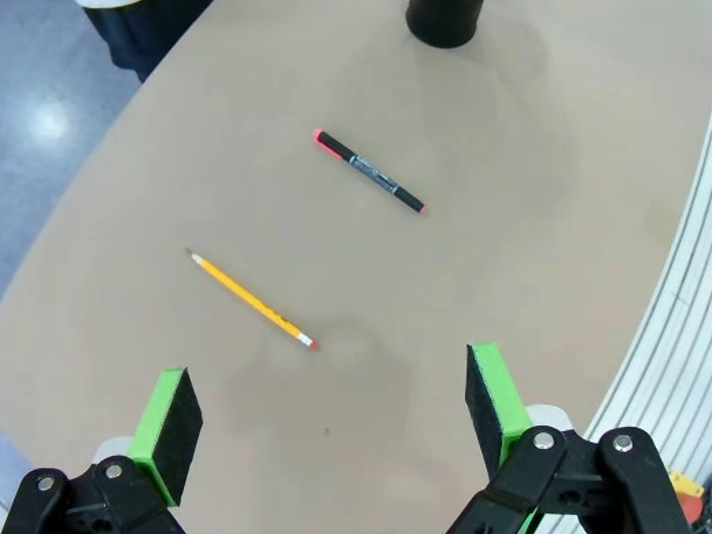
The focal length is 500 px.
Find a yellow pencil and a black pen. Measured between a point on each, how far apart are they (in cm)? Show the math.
Yellow pencil: at (251, 298), depth: about 46.9 cm
Black pen: at (368, 173), depth: about 48.8 cm
Gap across the image: about 16.5 cm
Depth gap = 48.8 - 46.9 = 1.9 cm
Distance = sqrt(gap across the image^2 + depth gap^2) = sqrt(16.5^2 + 1.9^2) = 16.6 cm
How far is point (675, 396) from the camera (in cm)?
54.0
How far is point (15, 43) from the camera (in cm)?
173.3
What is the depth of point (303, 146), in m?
0.506
